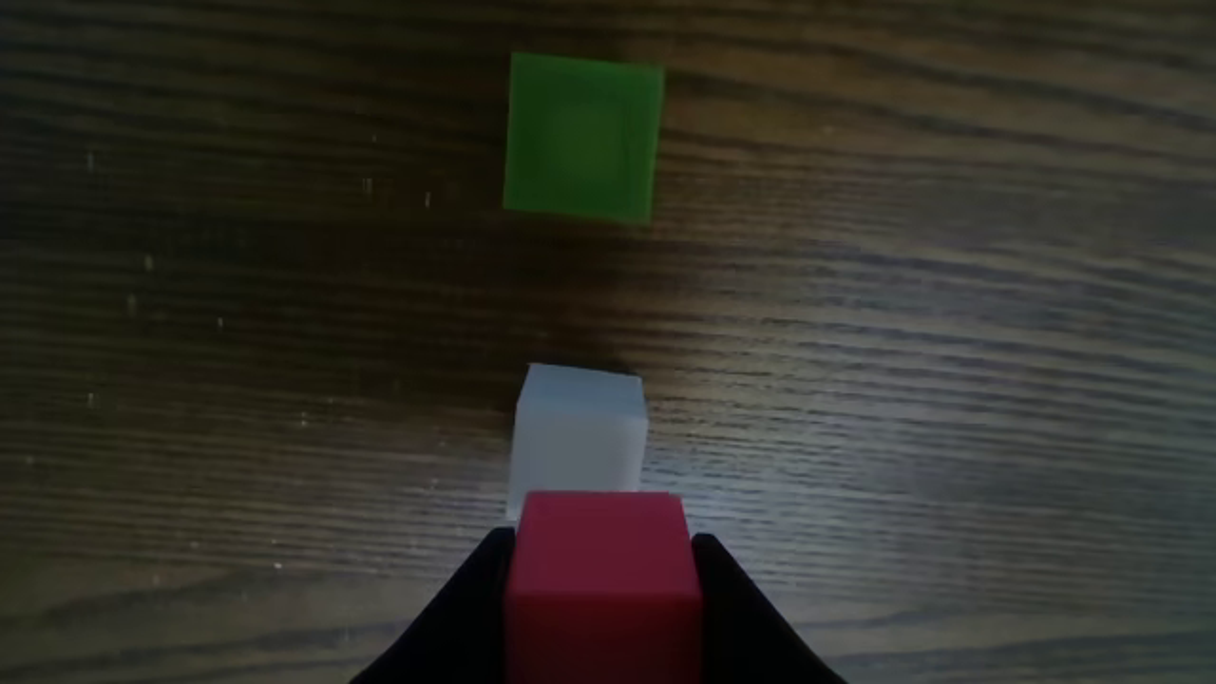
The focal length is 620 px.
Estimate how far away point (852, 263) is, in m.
0.136
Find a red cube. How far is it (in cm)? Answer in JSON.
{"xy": [601, 607], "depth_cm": 7.8}
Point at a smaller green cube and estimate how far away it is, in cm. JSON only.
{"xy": [584, 101], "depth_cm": 10.3}
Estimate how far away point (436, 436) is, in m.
0.146
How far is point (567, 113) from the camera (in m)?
0.103
